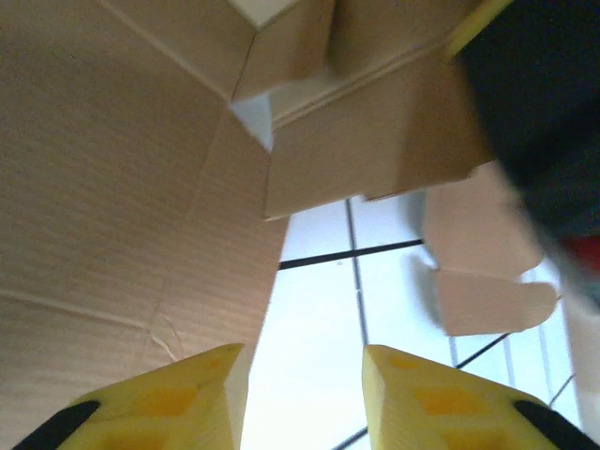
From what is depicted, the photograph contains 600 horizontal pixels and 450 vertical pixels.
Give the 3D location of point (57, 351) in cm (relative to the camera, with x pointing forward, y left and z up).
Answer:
(11.9, 7.8, -4.0)

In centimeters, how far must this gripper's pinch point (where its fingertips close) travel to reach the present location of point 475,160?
7.1

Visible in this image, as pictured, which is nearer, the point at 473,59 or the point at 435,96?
the point at 473,59

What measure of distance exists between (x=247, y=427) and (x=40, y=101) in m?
0.150

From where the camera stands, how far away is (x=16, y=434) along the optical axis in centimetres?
10.9

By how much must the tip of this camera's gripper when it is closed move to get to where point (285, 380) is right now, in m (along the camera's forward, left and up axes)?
(0.083, 0.008, -0.039)

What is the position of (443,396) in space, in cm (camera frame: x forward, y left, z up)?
(7.1, -2.8, -3.3)

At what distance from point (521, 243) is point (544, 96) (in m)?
0.367

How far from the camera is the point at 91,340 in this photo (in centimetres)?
12.6

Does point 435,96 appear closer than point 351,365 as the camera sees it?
Yes

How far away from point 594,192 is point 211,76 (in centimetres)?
15.7

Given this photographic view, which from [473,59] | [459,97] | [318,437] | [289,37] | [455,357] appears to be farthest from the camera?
[455,357]

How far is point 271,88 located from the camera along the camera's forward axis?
0.530 feet

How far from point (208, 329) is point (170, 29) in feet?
0.423

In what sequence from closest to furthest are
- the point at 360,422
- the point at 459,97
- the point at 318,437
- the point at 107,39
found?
the point at 459,97 → the point at 107,39 → the point at 318,437 → the point at 360,422

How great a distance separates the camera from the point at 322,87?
15.7 cm

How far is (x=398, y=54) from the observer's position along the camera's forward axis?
0.129 metres

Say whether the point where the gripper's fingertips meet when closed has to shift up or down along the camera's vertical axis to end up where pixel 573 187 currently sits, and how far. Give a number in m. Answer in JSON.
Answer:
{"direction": "up", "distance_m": 0.040}

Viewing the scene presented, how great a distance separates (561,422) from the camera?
5.8 cm

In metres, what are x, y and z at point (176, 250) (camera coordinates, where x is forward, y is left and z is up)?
(0.149, 0.049, -0.010)

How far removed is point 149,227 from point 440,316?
0.712 ft

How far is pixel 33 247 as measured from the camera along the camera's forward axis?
0.118m

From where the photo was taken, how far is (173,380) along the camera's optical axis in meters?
0.072

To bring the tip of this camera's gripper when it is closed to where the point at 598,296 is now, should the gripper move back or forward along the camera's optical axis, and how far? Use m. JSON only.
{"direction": "back", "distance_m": 0.036}

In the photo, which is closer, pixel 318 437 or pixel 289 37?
pixel 289 37

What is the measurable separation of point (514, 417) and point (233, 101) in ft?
0.527

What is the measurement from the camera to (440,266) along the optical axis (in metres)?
0.278
